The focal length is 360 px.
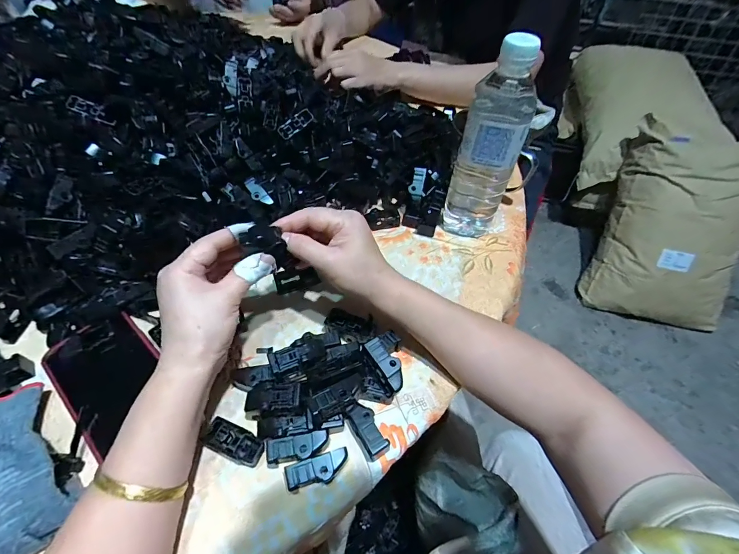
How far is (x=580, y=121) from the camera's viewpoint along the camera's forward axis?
1601 mm

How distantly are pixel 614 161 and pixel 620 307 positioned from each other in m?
0.560

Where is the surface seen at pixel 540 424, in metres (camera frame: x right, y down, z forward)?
(0.148, 0.128, 0.312)

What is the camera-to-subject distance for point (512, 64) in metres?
0.327

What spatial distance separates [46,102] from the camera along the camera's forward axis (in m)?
0.398

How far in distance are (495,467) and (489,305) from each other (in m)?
0.353

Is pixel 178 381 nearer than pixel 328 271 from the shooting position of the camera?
Yes

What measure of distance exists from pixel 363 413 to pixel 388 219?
0.833ft

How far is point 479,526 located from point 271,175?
0.571 metres

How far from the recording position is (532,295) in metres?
1.397

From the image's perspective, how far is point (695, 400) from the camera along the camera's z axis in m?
1.158

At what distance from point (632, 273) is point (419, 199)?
116.8cm

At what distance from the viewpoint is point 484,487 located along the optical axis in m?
0.541

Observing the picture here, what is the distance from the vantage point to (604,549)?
0.226 meters

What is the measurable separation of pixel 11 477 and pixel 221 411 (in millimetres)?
138

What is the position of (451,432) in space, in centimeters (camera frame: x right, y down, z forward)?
(12.7, 24.1, 56.3)

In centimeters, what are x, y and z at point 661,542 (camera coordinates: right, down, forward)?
(17.0, 15.5, 21.1)

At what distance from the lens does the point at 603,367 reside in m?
1.251

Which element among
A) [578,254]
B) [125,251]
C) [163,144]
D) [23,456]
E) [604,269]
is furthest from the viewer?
[578,254]

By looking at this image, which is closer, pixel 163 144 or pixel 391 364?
pixel 391 364

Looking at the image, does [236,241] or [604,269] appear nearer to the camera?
[236,241]

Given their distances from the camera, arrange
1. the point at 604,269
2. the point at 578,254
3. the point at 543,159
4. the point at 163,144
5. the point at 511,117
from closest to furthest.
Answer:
the point at 511,117 → the point at 163,144 → the point at 543,159 → the point at 604,269 → the point at 578,254

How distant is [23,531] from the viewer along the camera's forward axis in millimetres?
242
